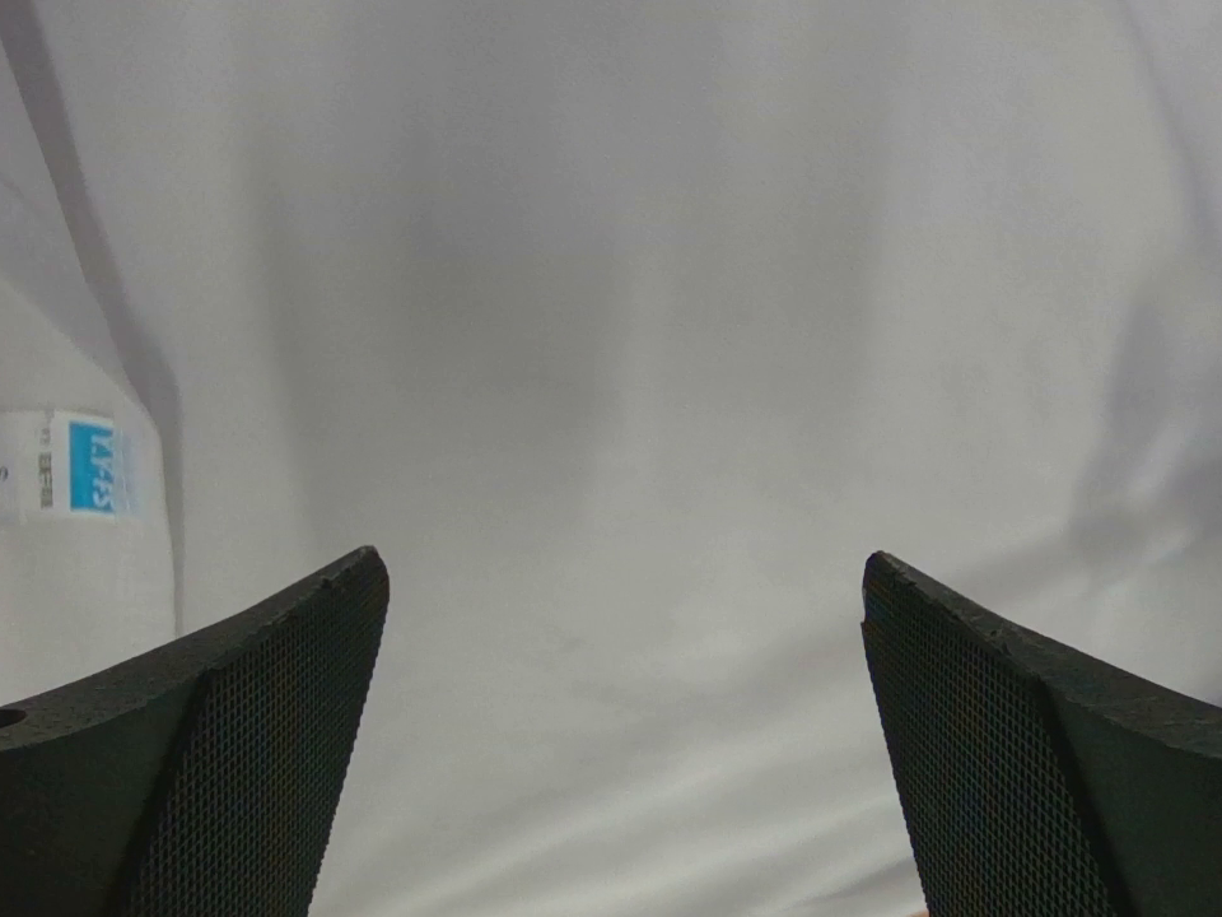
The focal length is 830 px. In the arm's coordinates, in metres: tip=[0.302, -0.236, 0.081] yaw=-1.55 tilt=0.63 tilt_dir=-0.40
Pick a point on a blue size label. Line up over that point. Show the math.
Blue size label: pixel (82, 465)
Spot straight below the gripper: (544, 459)
Gap right in the image: about -0.106 m
Gap up in the image: about 0.007 m
Image right, in the arm's axes = (cos(yaw), sin(yaw)) = (cos(-1.55), sin(-1.55)) = (0.021, -1.000)
Image up, in the arm's axes = (-sin(yaw), cos(yaw)) = (1.000, 0.021)
Move = gap right * image right + gap up * image up = -0.106 * (0.021, -1.000) + 0.007 * (1.000, 0.021) = (0.005, 0.106) m
Goal = tip + move = (0.302, -0.236) + (0.005, 0.106) = (0.307, -0.130) m
Length of the move = sqrt(0.005^2 + 0.106^2) = 0.106 m
Lined up to begin with (within 0.02 m)? 0.106 >= 0.02, so no
